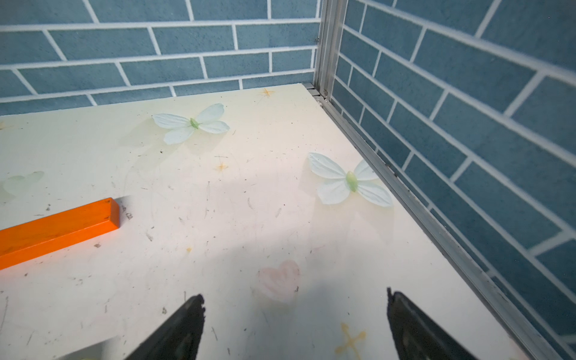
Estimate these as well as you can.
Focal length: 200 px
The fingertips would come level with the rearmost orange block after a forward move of 7cm.
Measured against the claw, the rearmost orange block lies left.
